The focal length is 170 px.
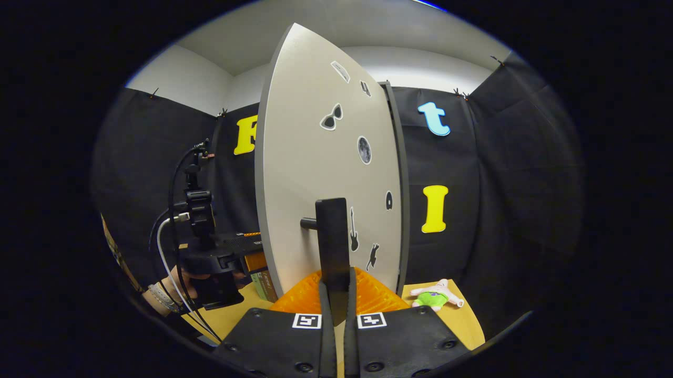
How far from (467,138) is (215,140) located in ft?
3.393

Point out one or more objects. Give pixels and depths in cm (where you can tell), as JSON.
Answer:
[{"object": "wooden table", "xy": [458, 314]}, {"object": "small plush toy", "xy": [436, 297], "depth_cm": 12.0}, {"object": "door", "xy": [305, 158]}]

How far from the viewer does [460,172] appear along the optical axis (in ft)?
0.660

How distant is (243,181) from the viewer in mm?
739

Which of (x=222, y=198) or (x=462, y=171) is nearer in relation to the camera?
(x=462, y=171)

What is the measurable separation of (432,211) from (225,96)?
1.287 m

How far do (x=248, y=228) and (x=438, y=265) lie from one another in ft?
2.724

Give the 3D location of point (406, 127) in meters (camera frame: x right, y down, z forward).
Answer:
(0.099, -0.107, 0.212)

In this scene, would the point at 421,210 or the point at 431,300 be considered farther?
the point at 421,210

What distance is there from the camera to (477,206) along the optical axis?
0.643ft

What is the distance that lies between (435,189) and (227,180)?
2.819 feet

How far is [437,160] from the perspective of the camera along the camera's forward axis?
0.207m

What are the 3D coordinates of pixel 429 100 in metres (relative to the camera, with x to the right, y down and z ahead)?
(0.151, -0.174, 0.205)

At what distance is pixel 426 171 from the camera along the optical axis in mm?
210

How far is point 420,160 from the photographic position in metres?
0.211

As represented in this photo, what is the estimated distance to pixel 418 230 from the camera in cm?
21.4

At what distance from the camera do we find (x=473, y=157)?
0.196m
